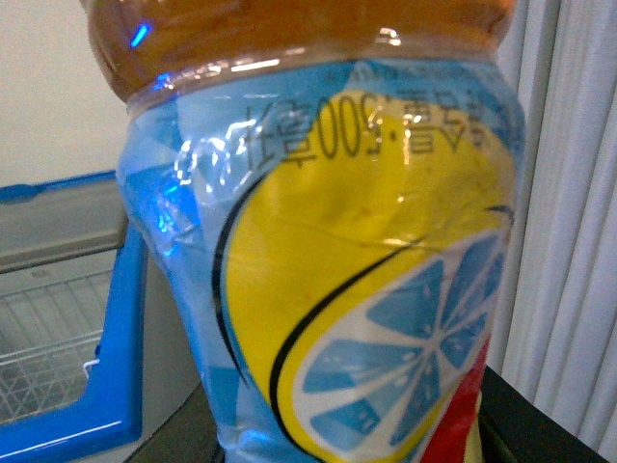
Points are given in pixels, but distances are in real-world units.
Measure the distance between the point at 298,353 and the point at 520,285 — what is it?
464 millimetres

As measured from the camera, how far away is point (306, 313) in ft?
0.21

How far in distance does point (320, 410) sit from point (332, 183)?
3.7cm

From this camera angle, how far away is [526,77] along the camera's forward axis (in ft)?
1.18

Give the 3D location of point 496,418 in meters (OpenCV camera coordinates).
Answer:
(0.032, 0.032, 0.066)

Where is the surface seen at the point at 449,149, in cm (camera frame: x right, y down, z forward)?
(2.4, -1.5, 6.5)

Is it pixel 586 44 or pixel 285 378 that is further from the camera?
pixel 586 44

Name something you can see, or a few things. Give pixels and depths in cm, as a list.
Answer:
- pale pleated curtain (568,192): 35.5 cm
- fridge (111,337): 40.8 cm
- drink bottle (336,250): 6.3 cm

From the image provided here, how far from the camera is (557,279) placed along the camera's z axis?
0.40 meters

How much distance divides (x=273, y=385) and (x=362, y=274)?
0.078 feet

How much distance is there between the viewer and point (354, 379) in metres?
0.06

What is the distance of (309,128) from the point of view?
6.2 cm

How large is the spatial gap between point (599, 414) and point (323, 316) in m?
0.50

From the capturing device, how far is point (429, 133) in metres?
0.06

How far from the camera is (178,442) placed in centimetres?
5.9

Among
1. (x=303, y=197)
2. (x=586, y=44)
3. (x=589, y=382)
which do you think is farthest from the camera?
(x=589, y=382)

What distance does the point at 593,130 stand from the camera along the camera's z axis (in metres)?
0.33

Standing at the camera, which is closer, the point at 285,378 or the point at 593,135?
the point at 285,378
